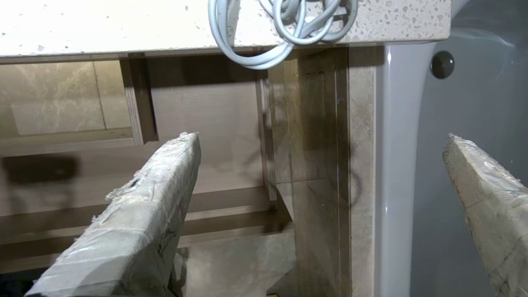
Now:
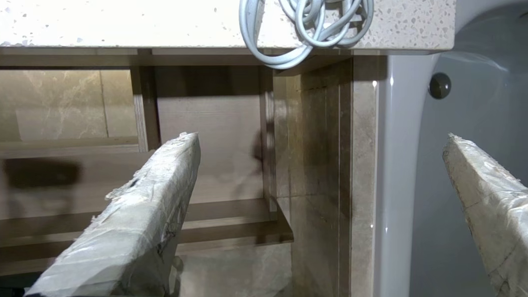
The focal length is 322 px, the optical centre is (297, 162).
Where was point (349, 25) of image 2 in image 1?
[334, 19]
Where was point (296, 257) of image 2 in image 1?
[299, 242]
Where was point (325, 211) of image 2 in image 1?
[325, 198]
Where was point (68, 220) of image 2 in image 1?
[71, 214]
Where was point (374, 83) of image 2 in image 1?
[371, 69]
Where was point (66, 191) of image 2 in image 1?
[66, 186]
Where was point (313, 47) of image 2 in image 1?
[294, 45]
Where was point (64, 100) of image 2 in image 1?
[58, 93]
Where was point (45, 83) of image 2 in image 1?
[38, 76]
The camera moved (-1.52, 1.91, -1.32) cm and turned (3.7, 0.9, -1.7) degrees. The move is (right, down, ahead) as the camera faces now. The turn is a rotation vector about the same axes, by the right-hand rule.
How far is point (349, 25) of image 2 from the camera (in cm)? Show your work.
Match in image 1: (334, 19)
Lens distortion: small
Without the rotation = (334, 19) rotated by (-3.7, -0.9, 1.7) degrees = (332, 44)
Parallax in y = 44 - 25 = 19 px
Pixels from centre = 44 - 162 = -118 px
Depth = (focal length × move down - pixels from centre × move ahead) / parallax = (322 × 1.91 - (-118) × (-1.32)) / 19 = (615.02 - 155.76) / 19 = 459.26 / 19 = 24.2 cm
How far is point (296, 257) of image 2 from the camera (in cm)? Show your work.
Match in image 1: (299, 242)
Lens distortion: small
Without the rotation = (299, 242) rotated by (-3.7, -0.9, 1.7) degrees = (291, 264)
Parallax in y = 264 - 257 = 7 px, too small to triangulate
Estimated depth ≈ 108.2 cm
